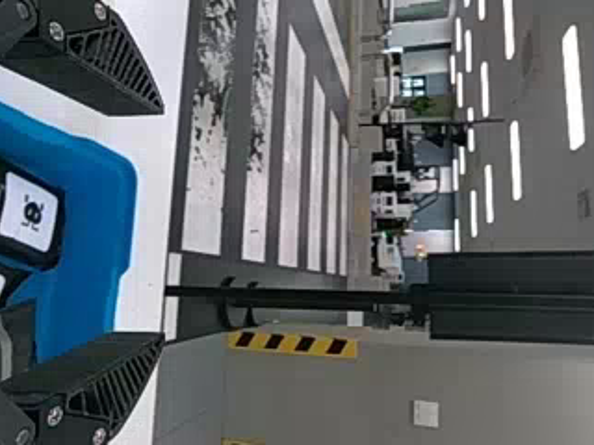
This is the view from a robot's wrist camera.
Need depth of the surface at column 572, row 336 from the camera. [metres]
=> Around 1.377 m.
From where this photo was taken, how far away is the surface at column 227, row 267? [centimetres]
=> Around 248.5 cm.
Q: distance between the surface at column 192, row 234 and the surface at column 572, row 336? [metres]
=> Around 1.706 m.
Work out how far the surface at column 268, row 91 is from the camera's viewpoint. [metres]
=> Around 3.209 m.
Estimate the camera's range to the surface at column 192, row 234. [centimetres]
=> Around 209.9 cm.
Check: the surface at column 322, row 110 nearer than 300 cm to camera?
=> No.
